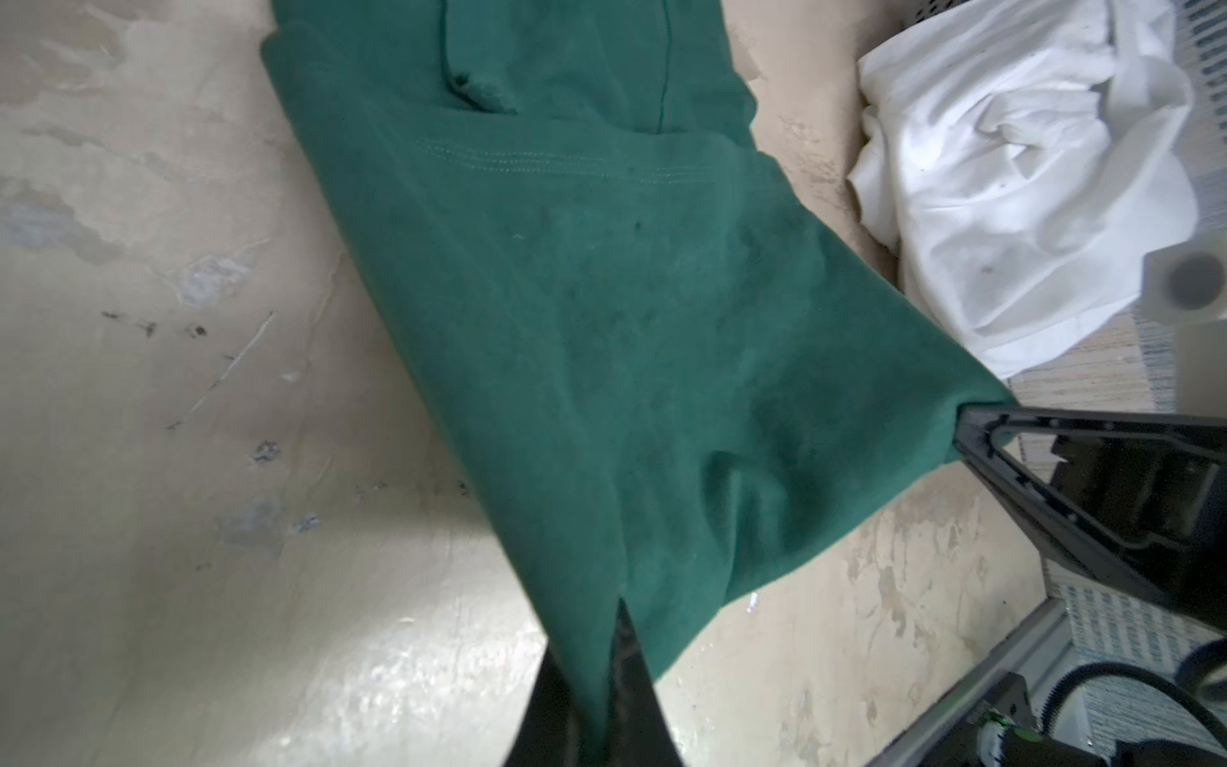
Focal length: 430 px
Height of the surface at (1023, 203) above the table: 8.9 cm
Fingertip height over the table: 7.7 cm
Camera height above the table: 16.4 cm
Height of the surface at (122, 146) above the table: 0.0 cm
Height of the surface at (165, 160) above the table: 0.0 cm
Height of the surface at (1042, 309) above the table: 8.6 cm
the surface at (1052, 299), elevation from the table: 9.2 cm
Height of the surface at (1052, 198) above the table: 10.2 cm
